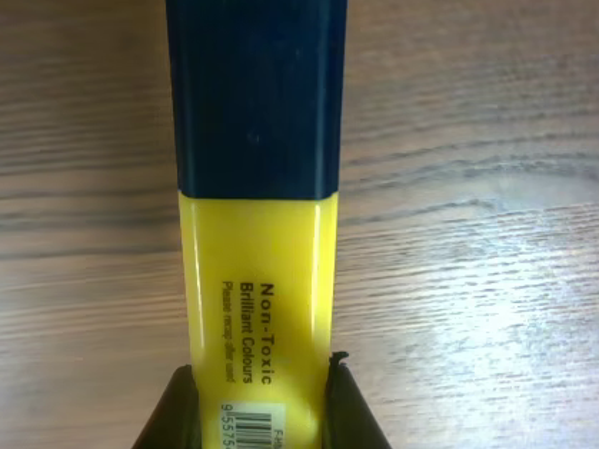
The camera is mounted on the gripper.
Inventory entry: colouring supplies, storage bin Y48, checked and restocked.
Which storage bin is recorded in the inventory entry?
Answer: Bin Y48.
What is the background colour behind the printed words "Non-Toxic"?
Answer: The background behind those words is yellow.
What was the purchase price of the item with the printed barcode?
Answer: The photo cannot show that.
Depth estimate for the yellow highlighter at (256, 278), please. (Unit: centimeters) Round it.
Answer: 7
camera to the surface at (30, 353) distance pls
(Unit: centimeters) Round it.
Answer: 16
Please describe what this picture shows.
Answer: The picture shows a flat, pen-like item with a dark section and a yellow section bearing printed text and a barcode, positioned between dark gripper fingers above a wood-grain surface.
